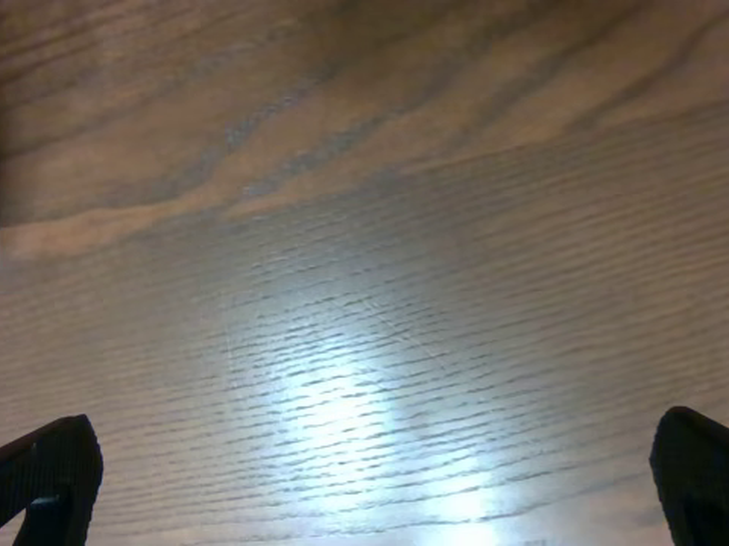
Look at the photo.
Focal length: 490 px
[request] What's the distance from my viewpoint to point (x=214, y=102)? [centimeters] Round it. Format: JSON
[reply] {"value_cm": 20}
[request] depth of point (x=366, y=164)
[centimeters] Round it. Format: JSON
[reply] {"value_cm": 19}
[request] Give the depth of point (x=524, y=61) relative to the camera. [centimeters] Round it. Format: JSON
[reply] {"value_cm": 18}
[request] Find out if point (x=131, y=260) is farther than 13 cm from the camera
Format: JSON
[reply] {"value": true}
